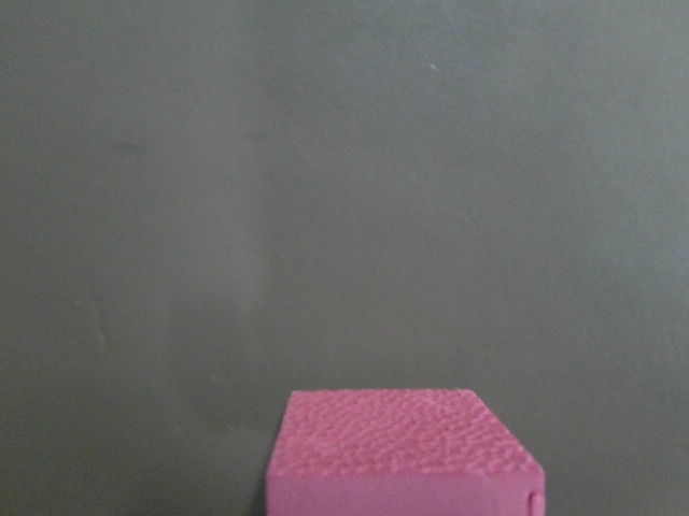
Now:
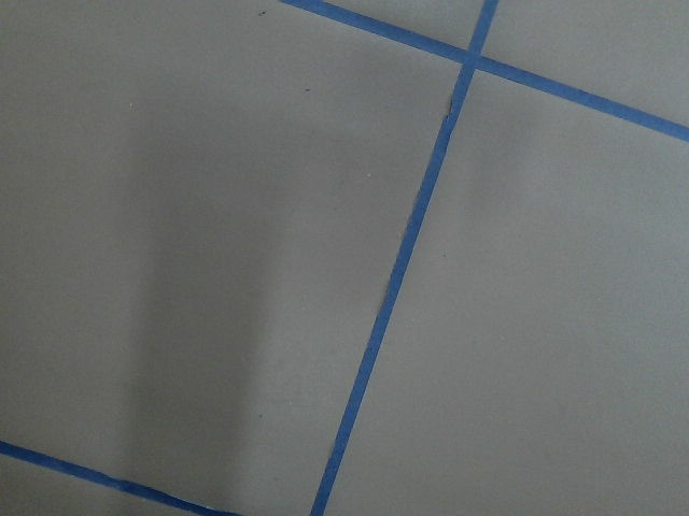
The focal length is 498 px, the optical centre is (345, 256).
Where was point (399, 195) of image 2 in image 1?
out of view
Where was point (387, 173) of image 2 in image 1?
out of view
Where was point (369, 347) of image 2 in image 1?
out of view
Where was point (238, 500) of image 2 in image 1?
out of view
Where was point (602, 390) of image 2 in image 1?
out of view
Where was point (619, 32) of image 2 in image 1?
out of view
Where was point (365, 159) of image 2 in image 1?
out of view
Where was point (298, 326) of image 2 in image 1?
out of view
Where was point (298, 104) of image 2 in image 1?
out of view
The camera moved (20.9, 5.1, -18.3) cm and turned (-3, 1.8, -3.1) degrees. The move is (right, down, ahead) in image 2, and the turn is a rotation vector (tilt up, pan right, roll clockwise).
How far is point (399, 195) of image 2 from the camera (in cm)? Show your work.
In image 1: out of view, so can't triangulate
Depth by eye ≈ 38.3 cm
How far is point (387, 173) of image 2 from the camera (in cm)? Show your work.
In image 1: out of view, so can't triangulate
Depth by eye ≈ 38.2 cm
